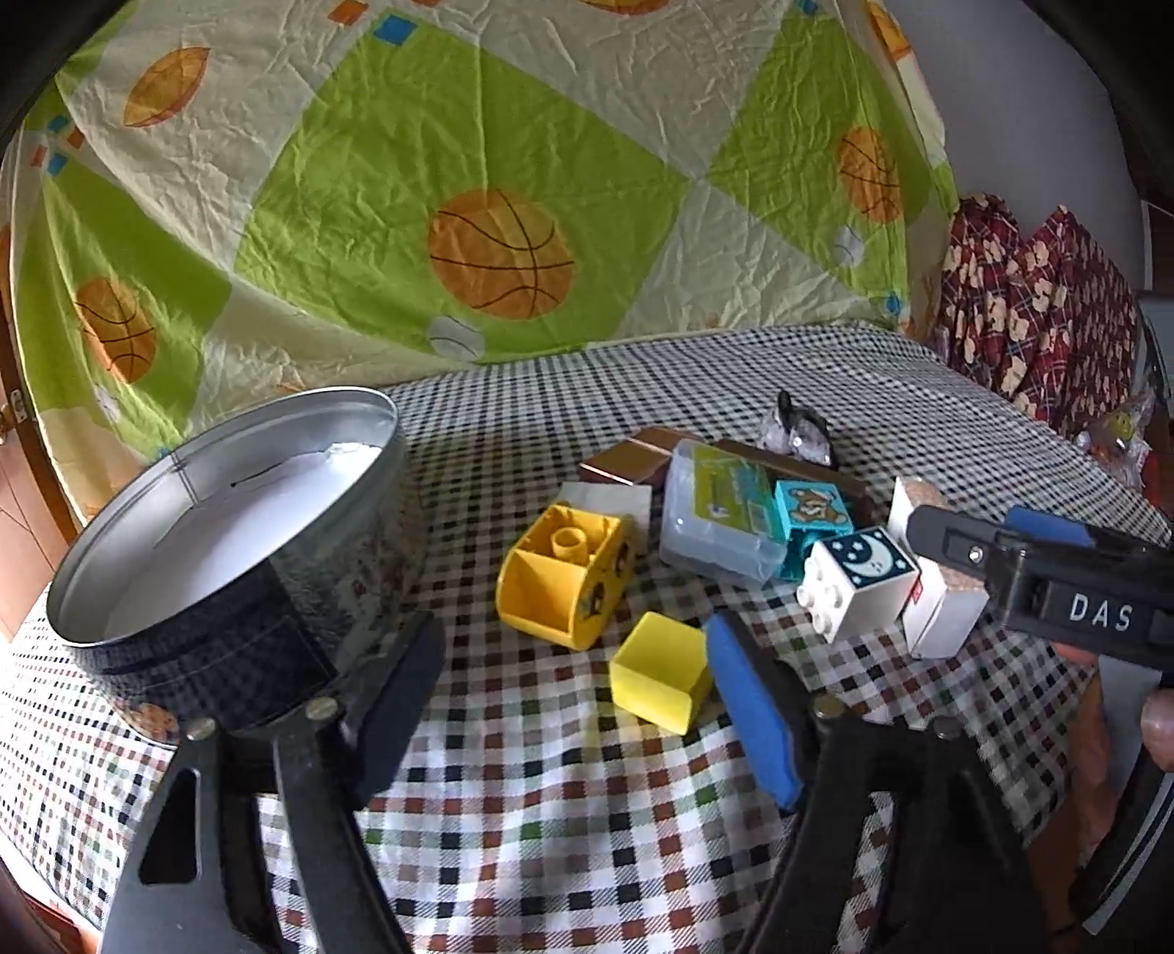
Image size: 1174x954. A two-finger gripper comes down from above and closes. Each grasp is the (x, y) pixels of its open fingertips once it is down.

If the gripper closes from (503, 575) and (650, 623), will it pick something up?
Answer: Yes

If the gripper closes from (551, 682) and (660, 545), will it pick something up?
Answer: No

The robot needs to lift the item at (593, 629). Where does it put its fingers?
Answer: [[489, 581], [652, 640]]

